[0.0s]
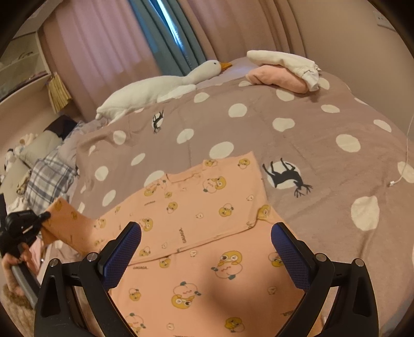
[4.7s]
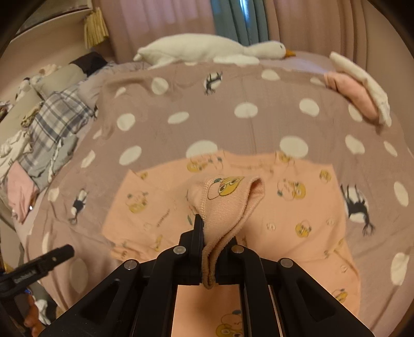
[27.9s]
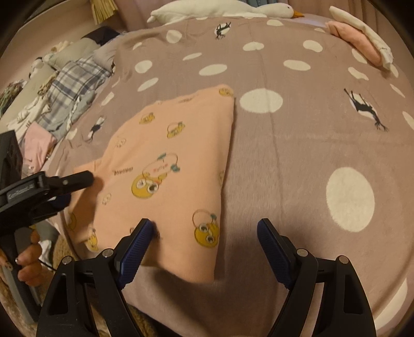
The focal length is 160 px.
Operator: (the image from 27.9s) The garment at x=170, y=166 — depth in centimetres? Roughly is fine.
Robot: 14
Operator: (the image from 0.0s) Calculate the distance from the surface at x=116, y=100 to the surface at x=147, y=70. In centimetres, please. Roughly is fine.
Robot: 68
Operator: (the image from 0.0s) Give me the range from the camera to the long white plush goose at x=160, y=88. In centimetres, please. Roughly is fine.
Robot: 72
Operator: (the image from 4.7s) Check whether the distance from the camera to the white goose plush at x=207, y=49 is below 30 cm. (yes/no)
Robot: no
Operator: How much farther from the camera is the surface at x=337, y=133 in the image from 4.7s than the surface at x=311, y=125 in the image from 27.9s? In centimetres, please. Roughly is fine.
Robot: 14
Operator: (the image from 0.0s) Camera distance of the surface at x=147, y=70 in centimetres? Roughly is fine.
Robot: 109
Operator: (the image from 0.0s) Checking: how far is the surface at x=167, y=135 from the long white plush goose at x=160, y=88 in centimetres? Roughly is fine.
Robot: 35
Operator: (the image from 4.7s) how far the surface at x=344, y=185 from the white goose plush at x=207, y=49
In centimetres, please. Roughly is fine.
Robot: 69
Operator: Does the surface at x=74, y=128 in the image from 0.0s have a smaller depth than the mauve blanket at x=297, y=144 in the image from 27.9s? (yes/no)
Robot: no
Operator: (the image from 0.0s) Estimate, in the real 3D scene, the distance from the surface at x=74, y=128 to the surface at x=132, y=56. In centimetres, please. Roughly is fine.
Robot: 84
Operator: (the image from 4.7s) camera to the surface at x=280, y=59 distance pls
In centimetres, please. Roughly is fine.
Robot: 67
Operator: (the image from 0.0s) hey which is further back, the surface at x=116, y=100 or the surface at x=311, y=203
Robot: surface at x=116, y=100
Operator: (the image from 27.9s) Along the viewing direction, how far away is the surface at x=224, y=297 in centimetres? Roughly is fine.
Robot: 10
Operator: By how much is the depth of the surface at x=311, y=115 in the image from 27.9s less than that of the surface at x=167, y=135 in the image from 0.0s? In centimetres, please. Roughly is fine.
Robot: 41
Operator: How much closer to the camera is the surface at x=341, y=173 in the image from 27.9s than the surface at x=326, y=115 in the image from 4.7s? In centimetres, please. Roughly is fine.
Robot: 22
